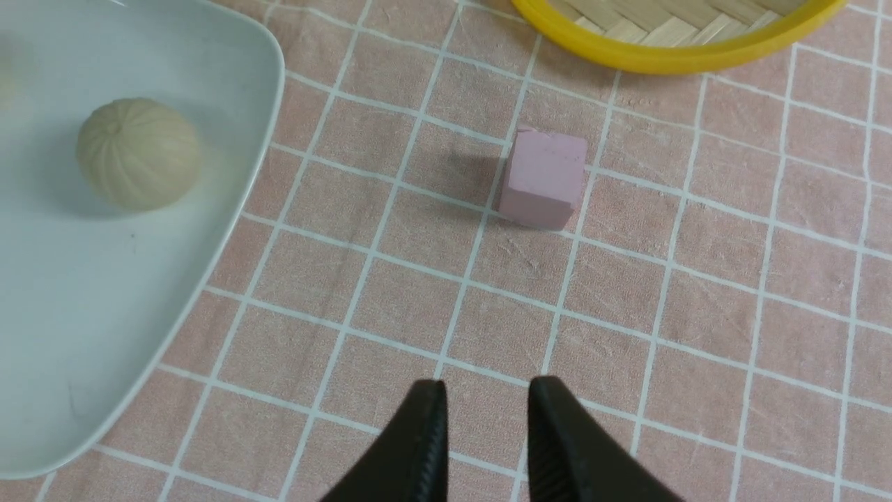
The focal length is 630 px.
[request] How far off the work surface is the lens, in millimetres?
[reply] Roughly 294mm.
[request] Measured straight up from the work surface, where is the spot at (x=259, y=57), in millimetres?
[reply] Roughly 20mm.
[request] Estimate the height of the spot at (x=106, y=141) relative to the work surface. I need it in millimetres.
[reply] Roughly 41mm.
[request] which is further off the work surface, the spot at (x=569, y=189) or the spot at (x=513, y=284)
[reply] The spot at (x=569, y=189).
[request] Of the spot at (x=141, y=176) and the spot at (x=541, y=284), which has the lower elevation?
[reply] The spot at (x=541, y=284).
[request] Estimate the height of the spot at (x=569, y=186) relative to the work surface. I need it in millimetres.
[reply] Roughly 34mm.
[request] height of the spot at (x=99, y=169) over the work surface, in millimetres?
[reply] Roughly 35mm.
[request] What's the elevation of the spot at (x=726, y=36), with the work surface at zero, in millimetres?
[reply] Roughly 31mm.
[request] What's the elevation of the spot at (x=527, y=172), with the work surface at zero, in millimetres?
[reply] Roughly 34mm.
